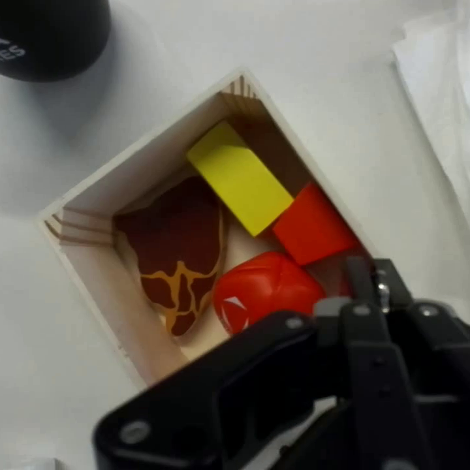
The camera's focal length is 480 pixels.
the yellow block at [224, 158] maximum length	0.060 m
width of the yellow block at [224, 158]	0.029 m
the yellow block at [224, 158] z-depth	0.257 m
